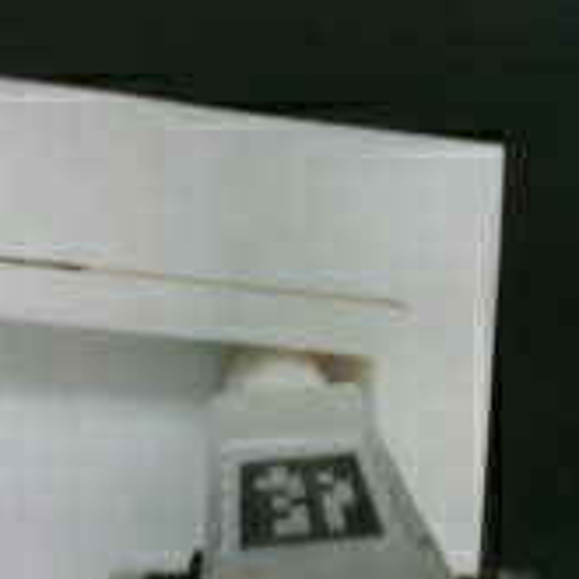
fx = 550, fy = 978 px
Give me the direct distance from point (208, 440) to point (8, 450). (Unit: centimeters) 5.1 centimetres
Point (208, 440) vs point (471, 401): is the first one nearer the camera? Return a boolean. false
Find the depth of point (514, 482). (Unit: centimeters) 15.7 centimetres
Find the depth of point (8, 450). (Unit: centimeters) 14.2 centimetres
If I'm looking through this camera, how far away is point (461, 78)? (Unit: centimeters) 14.8 centimetres
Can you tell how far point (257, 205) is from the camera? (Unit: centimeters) 11.8 centimetres
